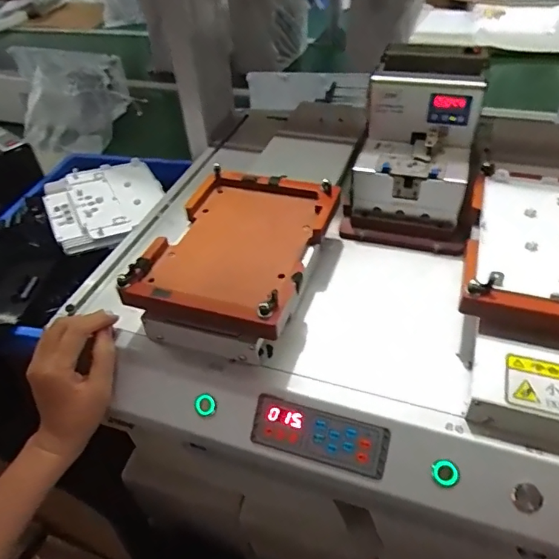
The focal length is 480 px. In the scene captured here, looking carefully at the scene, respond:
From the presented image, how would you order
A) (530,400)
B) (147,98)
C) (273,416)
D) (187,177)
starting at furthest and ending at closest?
(147,98), (187,177), (273,416), (530,400)

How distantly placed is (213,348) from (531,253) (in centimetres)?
30.9

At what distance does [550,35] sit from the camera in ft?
4.408

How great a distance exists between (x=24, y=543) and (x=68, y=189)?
1.920ft

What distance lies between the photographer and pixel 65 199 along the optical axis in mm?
748

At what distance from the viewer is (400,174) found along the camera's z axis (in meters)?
0.536

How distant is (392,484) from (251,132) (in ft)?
2.104

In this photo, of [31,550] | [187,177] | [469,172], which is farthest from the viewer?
[31,550]

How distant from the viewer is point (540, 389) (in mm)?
380

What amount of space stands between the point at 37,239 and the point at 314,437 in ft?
1.758

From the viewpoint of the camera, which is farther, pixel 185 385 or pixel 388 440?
pixel 185 385

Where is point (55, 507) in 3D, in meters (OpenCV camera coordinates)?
(-0.323, 0.330, 0.700)

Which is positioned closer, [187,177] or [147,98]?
[187,177]

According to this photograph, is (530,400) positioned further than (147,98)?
No

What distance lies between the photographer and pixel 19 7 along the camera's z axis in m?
1.945

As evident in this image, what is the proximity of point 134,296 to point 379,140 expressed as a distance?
1.124ft

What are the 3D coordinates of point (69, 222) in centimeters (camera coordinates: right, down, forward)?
(-31.1, -8.5, 71.9)

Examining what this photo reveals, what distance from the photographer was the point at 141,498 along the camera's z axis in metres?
0.767

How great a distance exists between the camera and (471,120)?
1.771 ft

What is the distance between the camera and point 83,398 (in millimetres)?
448

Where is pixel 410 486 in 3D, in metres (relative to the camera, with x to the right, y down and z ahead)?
(0.106, 0.168, 0.392)

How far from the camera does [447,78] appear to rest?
1.724 ft

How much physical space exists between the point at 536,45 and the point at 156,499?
1463 millimetres
